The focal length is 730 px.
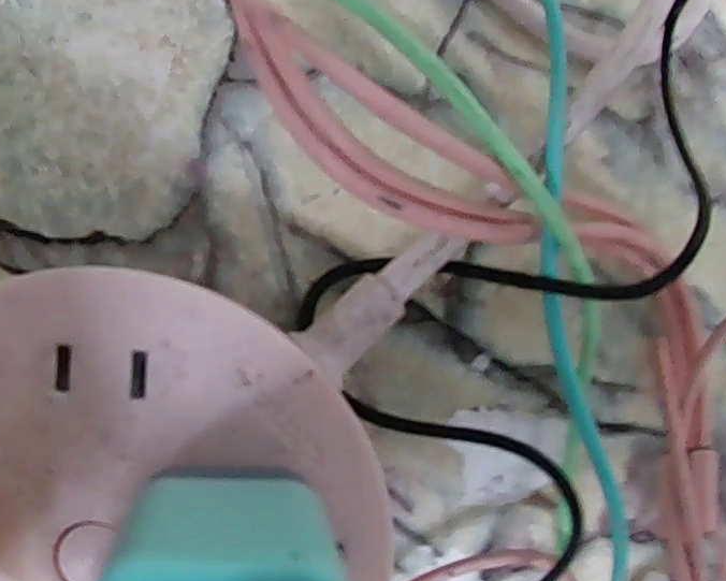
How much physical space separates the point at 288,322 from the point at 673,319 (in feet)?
0.32

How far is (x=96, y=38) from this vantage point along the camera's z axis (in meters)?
0.14

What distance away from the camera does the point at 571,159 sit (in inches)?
6.66

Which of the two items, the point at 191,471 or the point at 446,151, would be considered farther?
the point at 446,151

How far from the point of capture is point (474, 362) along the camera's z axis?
6.39 inches

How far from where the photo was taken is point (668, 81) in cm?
17.8

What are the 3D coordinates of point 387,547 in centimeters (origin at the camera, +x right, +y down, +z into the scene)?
(0.5, 4.3, 11.6)

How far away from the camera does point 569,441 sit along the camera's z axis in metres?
0.17

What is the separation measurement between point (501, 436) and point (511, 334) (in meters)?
0.02

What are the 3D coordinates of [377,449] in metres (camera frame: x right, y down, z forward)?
(0.004, 0.035, 0.156)

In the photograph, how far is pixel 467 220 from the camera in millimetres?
138

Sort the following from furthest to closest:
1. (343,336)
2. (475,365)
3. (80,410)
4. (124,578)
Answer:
(475,365) > (343,336) > (80,410) > (124,578)

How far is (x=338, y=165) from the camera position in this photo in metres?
0.14

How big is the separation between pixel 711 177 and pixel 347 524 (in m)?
0.14

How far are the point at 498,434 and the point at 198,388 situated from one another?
0.262ft

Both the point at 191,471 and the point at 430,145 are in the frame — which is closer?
the point at 191,471

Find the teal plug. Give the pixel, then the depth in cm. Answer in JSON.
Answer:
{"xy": [220, 550], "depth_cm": 7.0}

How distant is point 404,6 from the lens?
0.516 feet
